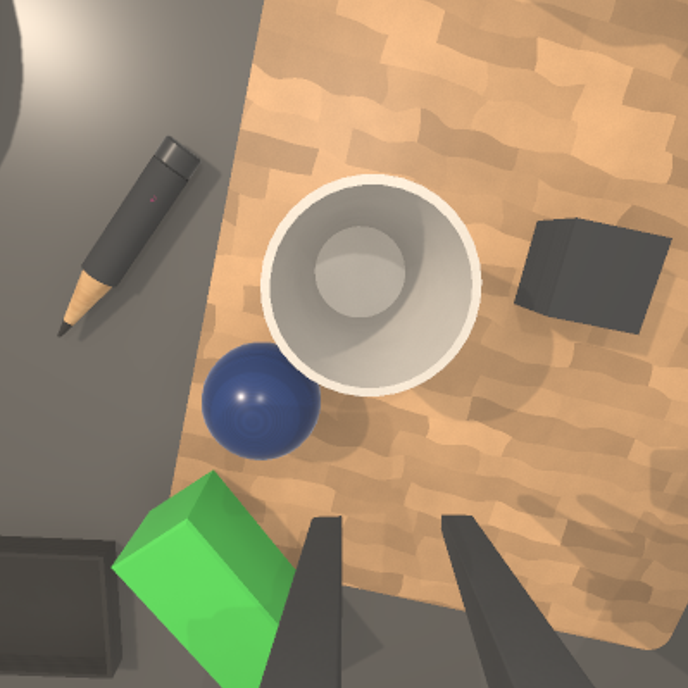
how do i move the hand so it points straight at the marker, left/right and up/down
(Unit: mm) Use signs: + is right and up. (-107, 72)
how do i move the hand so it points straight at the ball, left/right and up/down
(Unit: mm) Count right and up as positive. (-46, 1)
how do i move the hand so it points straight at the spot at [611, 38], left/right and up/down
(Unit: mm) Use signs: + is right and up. (107, 153)
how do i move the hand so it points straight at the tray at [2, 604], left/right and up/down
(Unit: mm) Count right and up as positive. (-209, -139)
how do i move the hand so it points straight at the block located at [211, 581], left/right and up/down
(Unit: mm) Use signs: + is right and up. (-72, -87)
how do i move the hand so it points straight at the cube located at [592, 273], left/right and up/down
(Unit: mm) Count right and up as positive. (91, 52)
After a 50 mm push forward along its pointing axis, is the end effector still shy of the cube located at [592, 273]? yes
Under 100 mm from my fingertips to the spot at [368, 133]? no
